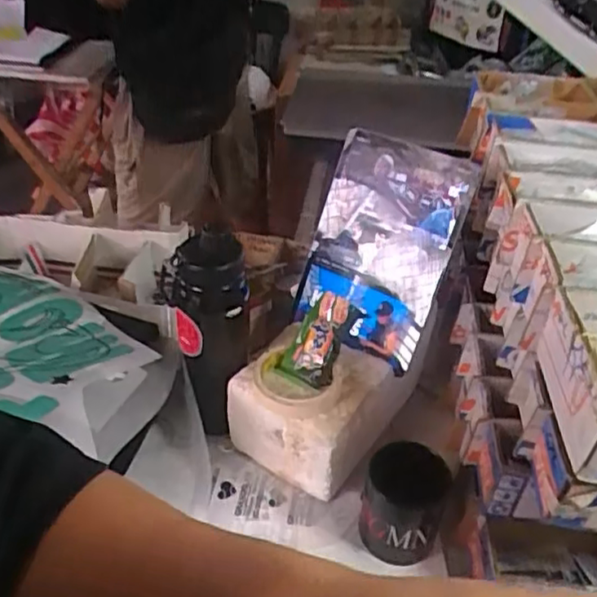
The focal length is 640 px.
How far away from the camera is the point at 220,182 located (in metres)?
1.870

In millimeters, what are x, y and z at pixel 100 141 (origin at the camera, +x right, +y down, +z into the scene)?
(-811, -644, 2614)

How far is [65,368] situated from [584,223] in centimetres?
53.1

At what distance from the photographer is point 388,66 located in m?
2.543

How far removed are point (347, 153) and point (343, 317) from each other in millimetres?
233

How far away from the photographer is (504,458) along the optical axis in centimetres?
57.6

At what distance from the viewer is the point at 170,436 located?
76.8 centimetres

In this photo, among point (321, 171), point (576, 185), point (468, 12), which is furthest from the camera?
point (468, 12)

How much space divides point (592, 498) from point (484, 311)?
0.318 metres

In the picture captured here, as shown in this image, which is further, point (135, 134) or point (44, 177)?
point (44, 177)

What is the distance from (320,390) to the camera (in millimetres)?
683

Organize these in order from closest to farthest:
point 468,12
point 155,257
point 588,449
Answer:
point 588,449 → point 155,257 → point 468,12

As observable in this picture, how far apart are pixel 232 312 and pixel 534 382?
0.297 metres

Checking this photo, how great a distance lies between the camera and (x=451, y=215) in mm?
712

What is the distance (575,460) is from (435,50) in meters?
2.451

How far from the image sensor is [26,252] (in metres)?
0.966

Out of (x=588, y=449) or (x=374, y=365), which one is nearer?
(x=588, y=449)

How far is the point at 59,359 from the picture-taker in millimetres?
672

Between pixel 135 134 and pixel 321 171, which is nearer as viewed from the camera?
pixel 321 171

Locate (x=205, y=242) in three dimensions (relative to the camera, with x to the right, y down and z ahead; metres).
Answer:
(-0.092, -0.056, 0.637)

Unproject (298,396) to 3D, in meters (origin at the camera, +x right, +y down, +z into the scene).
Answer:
(0.000, 0.105, 0.680)

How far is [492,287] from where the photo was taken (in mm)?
766

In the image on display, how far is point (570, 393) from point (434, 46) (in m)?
2.397
